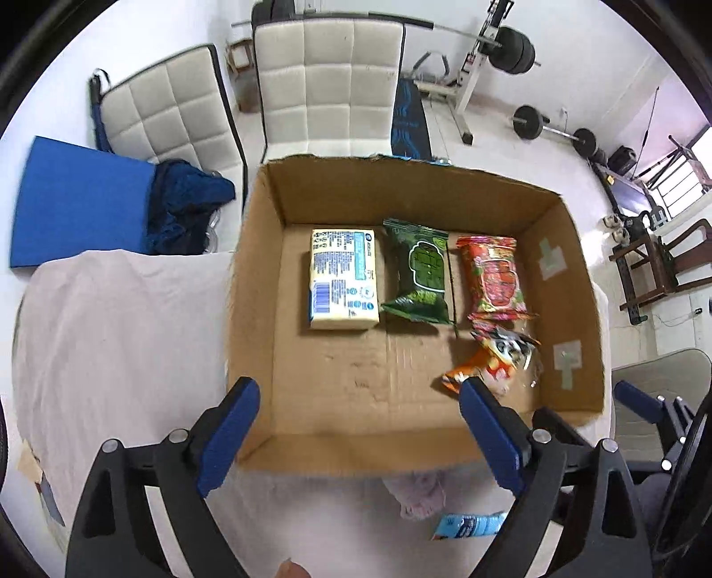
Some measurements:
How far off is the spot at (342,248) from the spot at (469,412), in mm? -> 197
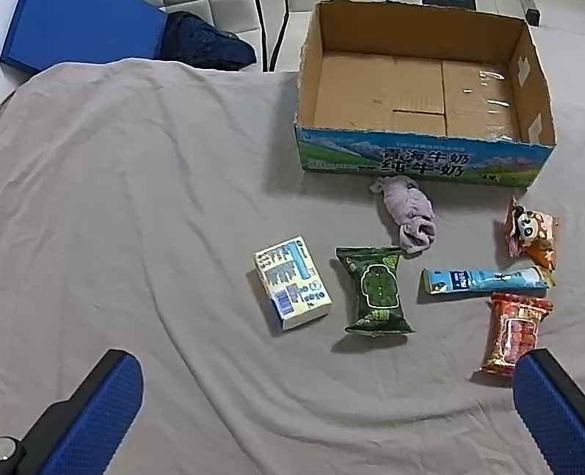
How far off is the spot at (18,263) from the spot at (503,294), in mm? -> 654
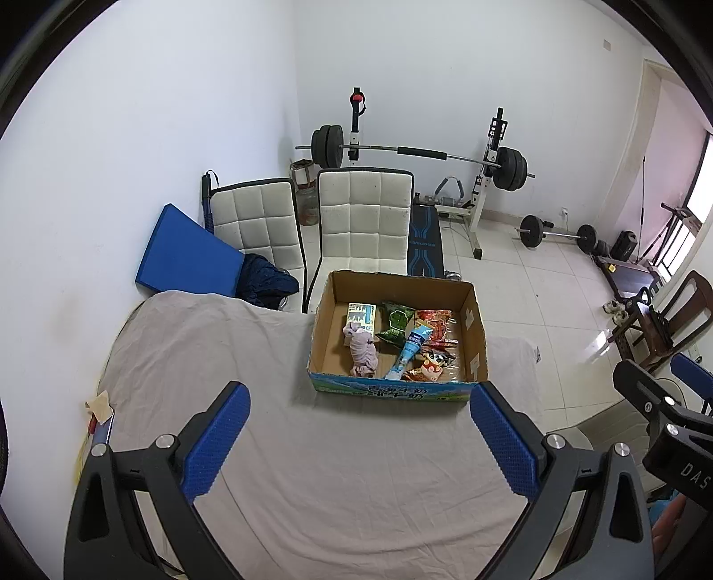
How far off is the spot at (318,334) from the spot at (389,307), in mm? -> 190
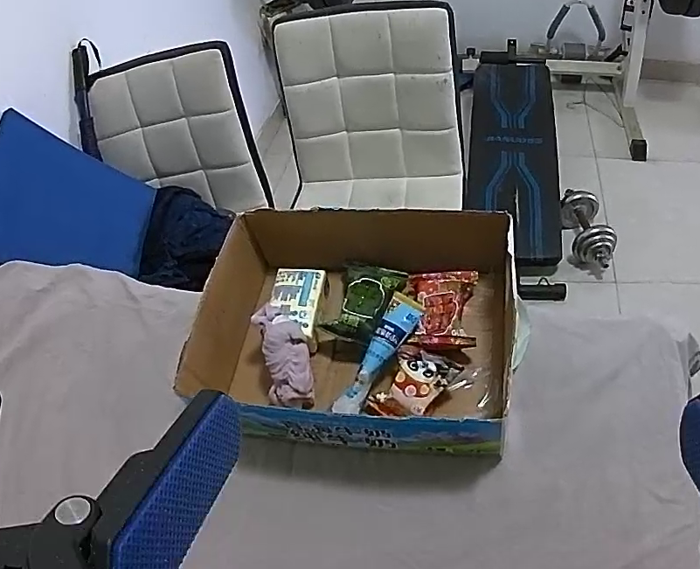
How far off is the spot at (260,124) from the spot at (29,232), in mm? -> 1332
